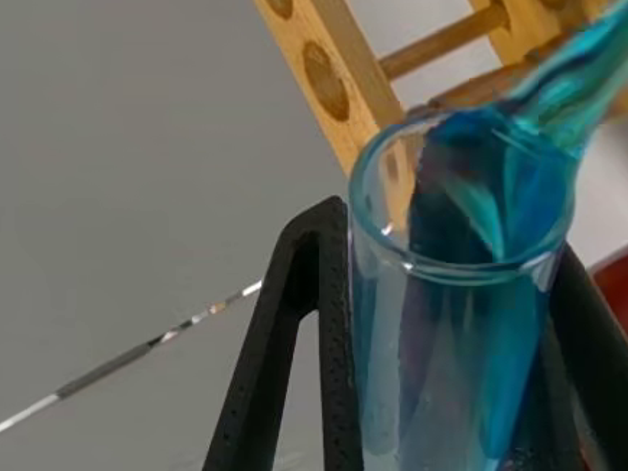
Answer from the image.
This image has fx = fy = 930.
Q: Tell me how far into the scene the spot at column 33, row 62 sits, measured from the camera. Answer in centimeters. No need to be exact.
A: Roughly 42 centimeters from the viewpoint.
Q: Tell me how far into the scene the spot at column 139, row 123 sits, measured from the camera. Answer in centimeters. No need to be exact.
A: Roughly 43 centimeters from the viewpoint.
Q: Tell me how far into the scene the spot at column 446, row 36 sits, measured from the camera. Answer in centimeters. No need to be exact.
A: Roughly 28 centimeters from the viewpoint.
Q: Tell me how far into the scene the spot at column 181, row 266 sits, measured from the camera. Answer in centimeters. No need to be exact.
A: Roughly 43 centimeters from the viewpoint.
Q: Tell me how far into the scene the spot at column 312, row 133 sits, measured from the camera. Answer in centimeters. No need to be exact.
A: Roughly 45 centimeters from the viewpoint.
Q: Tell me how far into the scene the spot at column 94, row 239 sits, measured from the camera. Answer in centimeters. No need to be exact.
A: Roughly 42 centimeters from the viewpoint.
